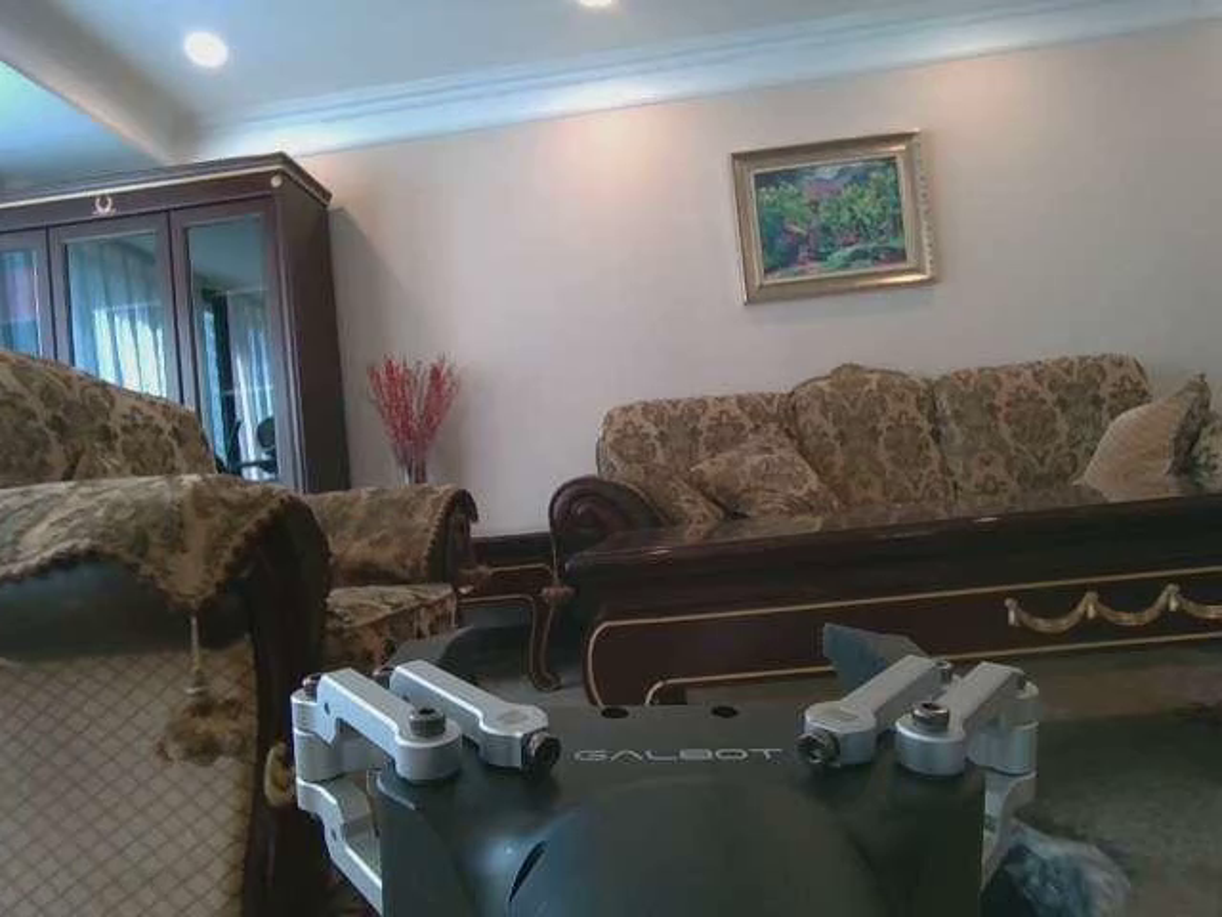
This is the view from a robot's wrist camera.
Can you tell whether the framed painting near 833,214 is broader than 0.58 m? True or false?
Answer: True
